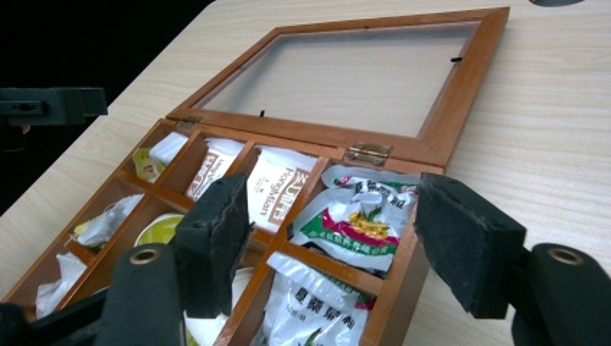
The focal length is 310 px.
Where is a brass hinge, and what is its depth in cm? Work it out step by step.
Pixel: (368, 153)
Edges: (347, 150), (388, 156)
Size in the image = √((388 − 347)² + (156 − 150)²) = 41 px
Real size ≈ 2.5 cm
Depth = focal length × real size / size in the image = 310 × 2.5 / 41 = 18.9 cm
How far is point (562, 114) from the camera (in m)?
0.204
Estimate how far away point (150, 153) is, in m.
0.274
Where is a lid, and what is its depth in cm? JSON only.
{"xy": [368, 81], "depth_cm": 29.4}
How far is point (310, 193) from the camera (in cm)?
18.1
